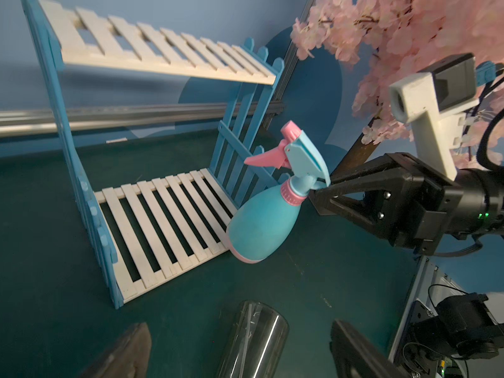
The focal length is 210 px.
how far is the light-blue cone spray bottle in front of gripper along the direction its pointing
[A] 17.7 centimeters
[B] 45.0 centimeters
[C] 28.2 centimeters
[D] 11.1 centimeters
A
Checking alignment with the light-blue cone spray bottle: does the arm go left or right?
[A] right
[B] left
A
